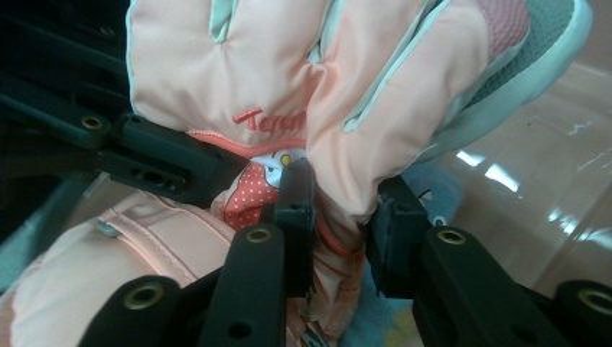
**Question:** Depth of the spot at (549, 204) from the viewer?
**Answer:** It's roughly 15.0 cm from the lens.

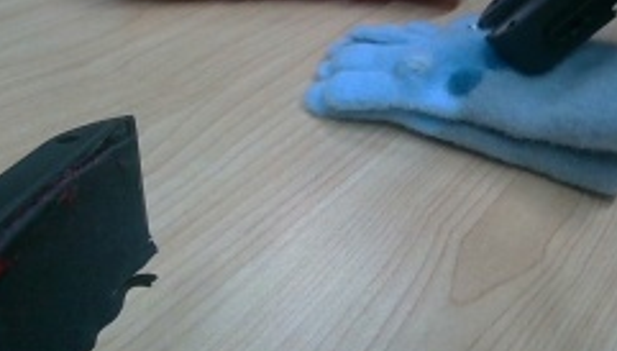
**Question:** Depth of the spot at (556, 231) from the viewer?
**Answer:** It's roughly 17.1 cm from the lens.

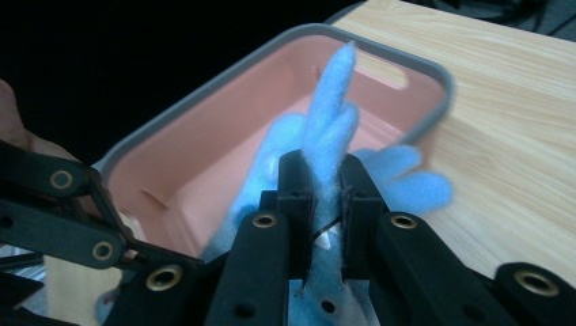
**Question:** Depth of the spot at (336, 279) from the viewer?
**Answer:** It's roughly 8.0 cm from the lens.

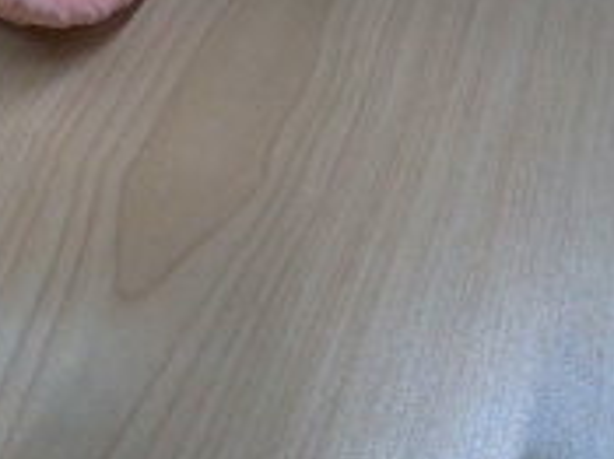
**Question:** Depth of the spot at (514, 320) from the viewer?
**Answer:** It's roughly 12.3 cm from the lens.

